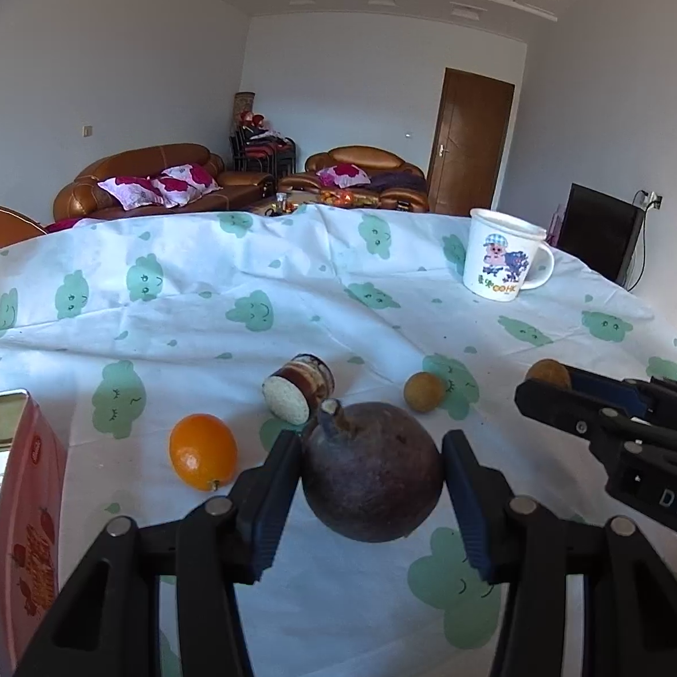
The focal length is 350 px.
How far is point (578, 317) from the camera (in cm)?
37.1
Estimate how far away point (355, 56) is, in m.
3.144
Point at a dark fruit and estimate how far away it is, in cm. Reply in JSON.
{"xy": [373, 471], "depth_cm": 9.7}
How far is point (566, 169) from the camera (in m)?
2.265
